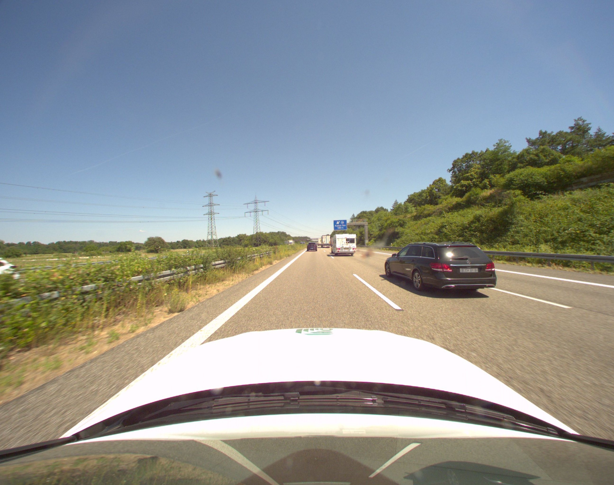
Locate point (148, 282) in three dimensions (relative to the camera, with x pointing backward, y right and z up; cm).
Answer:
(-619, -439, -110)

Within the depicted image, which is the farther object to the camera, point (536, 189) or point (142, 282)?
point (536, 189)

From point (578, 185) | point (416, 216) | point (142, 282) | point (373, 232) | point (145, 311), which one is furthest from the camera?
point (373, 232)

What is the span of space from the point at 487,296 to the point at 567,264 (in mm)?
12802

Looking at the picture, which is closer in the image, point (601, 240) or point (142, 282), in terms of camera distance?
point (142, 282)

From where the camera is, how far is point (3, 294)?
330 centimetres

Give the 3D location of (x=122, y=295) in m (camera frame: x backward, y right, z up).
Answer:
(-5.12, -4.20, -1.20)

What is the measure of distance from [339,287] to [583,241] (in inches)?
667

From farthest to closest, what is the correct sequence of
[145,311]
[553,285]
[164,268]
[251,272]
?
[251,272] > [553,285] > [164,268] > [145,311]

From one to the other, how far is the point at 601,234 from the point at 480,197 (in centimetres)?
2114

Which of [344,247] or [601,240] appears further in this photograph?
[344,247]

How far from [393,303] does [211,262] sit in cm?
733

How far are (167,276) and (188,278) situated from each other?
61 cm

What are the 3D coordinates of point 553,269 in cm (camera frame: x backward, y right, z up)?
(-1141, 1204, -141)

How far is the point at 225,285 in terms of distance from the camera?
851cm

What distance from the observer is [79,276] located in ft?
14.6

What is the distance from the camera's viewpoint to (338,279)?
946cm

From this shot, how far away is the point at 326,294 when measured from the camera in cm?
679

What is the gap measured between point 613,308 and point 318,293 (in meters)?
6.49

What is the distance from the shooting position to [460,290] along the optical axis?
5177 millimetres

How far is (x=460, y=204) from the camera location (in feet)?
123

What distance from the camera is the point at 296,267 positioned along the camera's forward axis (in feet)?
48.5

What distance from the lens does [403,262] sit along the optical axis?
327 inches
